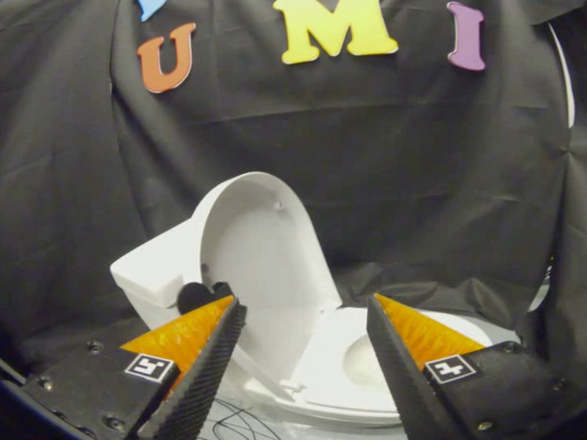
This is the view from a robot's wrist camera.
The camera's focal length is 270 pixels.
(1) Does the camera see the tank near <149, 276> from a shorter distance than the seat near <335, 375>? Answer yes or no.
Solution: yes
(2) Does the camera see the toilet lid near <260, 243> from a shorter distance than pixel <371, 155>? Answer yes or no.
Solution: yes
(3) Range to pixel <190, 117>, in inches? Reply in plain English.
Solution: From the lens, pixel <190, 117> is about 37.7 in away.
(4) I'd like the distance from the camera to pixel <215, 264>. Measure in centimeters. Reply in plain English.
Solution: The z-distance from the camera to pixel <215, 264> is 35.4 cm.
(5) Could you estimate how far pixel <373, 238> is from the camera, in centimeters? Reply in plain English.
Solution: Pixel <373, 238> is at a depth of 111.4 cm.
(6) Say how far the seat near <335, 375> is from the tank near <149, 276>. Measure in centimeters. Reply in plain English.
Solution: Between the seat near <335, 375> and the tank near <149, 276>, the distance is 40.3 cm.
